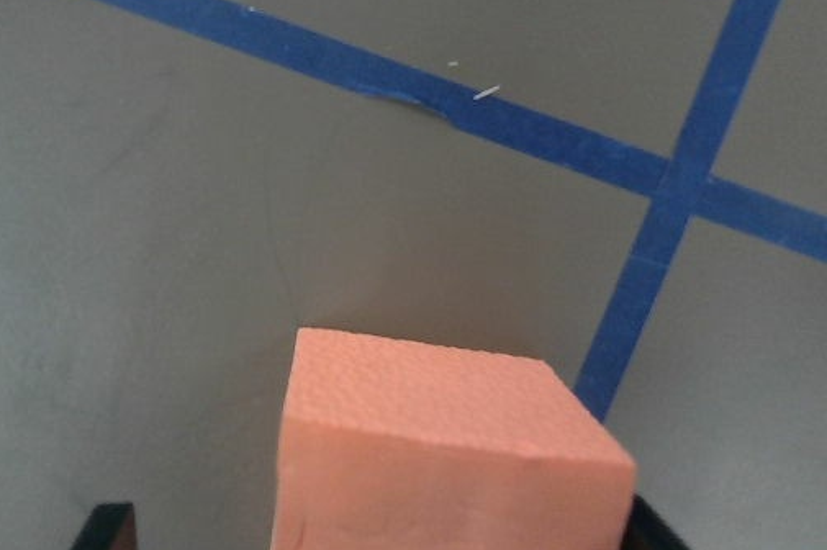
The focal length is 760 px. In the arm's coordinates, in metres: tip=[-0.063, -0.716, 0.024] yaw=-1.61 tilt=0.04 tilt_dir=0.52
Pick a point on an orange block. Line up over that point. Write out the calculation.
Orange block: at (454, 495)
Spot straight below the gripper: (363, 517)
Error right in the picture: about 0.013 m
Error up in the picture: about 0.019 m
Picture right, in the arm's axes = (cos(yaw), sin(yaw)) = (cos(-1.61), sin(-1.61)) = (-0.039, -0.999)
Picture up, in the arm's axes = (-sin(yaw), cos(yaw)) = (0.999, -0.039)
Move = error right * picture right + error up * picture up = 0.013 * (-0.039, -0.999) + 0.019 * (0.999, -0.039) = (0.018, -0.014) m
Goal = tip + move = (-0.063, -0.716) + (0.018, -0.014) = (-0.045, -0.730) m
Length of the move = sqrt(0.018^2 + (-0.014)^2) = 0.023 m
Lined up to begin with (within 0.02 m)? 0.023 >= 0.02, so no
